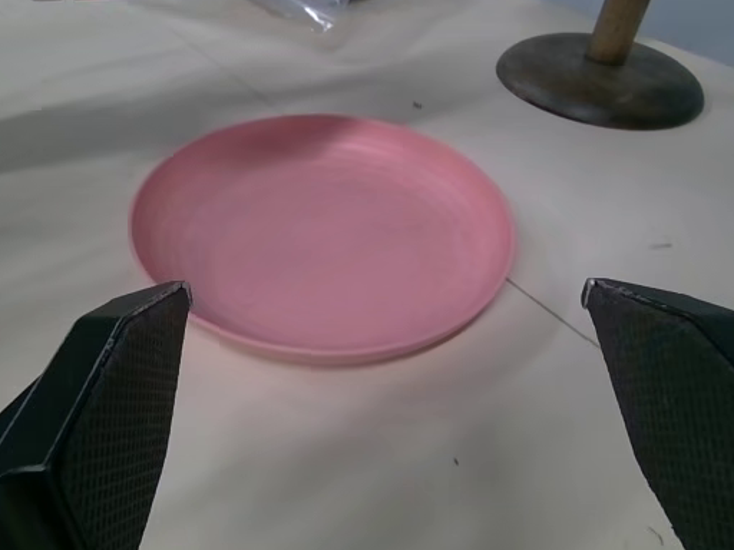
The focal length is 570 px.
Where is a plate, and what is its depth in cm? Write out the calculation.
Location: (329, 238)
Edges: (132, 239), (513, 239)
Span in pixels = 513 - 132 = 381 px
Real span: about 18.9 cm
Distance = focal length * real span / span in pixels = 570 * 18.9 / 381 = 28.3 cm
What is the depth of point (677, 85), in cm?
44.3
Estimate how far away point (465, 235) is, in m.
0.30
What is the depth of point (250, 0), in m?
0.56
